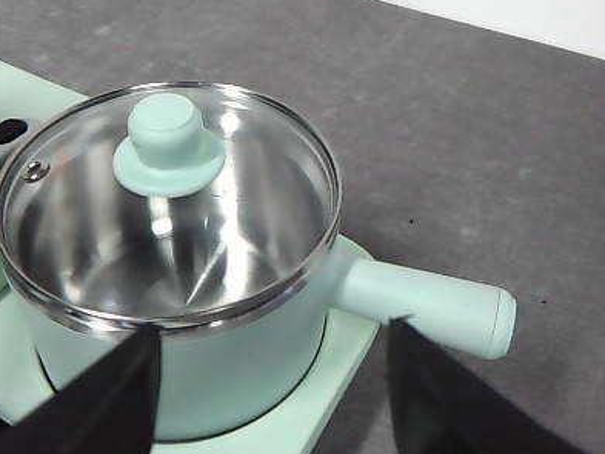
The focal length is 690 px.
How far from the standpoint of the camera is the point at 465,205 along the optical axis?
52.8 centimetres

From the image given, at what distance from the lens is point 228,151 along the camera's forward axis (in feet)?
1.152

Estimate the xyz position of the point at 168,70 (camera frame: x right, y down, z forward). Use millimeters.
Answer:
(-126, -148, 641)

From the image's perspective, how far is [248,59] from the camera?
0.661 meters

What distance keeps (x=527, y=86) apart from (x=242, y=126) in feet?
1.243

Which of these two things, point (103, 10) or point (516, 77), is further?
point (103, 10)

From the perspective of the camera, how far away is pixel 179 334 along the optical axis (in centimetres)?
26.8

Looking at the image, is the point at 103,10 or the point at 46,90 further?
the point at 103,10

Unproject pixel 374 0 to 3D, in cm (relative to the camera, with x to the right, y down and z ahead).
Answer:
(7.9, -24.8, 74.9)

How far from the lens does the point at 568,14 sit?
668mm

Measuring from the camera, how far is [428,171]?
0.554m

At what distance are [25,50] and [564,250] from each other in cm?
51.5

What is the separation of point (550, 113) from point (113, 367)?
1.892 feet

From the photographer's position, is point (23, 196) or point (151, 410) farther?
point (23, 196)

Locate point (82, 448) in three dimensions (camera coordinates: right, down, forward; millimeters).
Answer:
(-27, 27, 85)

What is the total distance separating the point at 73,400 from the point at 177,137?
208 millimetres

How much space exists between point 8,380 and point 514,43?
56.2 centimetres

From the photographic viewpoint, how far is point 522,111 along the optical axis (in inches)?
24.11

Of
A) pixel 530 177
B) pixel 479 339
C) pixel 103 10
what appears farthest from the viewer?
pixel 103 10

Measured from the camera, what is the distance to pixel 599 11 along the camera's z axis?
0.653 m

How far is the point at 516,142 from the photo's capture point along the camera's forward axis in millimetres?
582

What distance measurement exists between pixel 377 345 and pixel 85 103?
8.94 inches

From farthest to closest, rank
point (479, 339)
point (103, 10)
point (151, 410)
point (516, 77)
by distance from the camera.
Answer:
point (103, 10) > point (516, 77) > point (479, 339) > point (151, 410)
